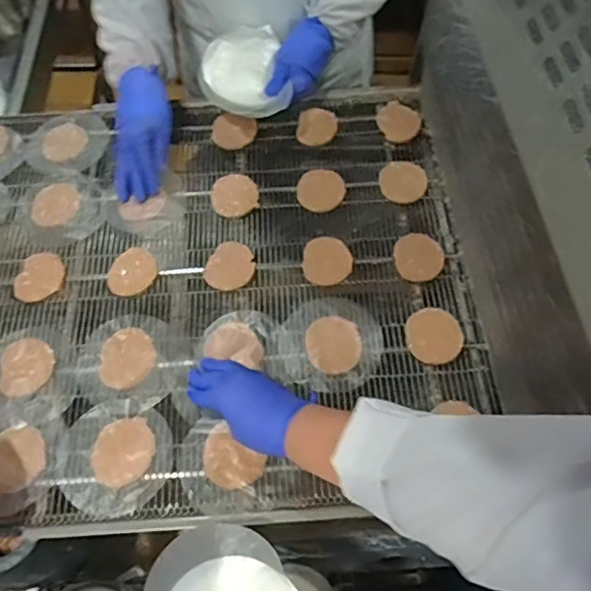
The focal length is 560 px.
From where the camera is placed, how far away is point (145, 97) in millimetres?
777

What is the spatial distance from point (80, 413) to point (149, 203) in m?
0.300

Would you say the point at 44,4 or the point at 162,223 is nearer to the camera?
the point at 162,223

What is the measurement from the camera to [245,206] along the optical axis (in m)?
0.773

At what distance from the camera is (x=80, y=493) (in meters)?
0.592

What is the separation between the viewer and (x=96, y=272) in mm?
732

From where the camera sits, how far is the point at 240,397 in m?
0.573

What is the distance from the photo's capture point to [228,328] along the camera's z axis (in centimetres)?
67.8

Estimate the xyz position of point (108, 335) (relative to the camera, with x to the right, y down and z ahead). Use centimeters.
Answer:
(-22.8, 4.9, 68.1)

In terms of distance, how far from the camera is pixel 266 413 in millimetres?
559

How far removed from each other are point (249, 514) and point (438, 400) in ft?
0.800

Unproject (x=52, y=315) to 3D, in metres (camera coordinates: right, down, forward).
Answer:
(-0.303, 0.026, 0.696)

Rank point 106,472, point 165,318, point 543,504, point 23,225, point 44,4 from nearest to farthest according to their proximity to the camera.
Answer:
point 543,504, point 106,472, point 165,318, point 23,225, point 44,4

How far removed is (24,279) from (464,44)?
0.617 m

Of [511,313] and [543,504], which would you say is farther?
[511,313]

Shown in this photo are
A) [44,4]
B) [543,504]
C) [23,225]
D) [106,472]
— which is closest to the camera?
[543,504]

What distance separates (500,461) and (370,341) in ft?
1.145

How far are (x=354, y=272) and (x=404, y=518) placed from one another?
1.166ft

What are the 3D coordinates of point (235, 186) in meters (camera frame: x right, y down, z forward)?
(-0.084, -0.153, 0.784)

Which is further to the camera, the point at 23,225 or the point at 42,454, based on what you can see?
the point at 23,225

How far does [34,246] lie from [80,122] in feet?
0.749

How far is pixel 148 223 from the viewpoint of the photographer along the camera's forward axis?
758mm

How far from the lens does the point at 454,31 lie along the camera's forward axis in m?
0.678
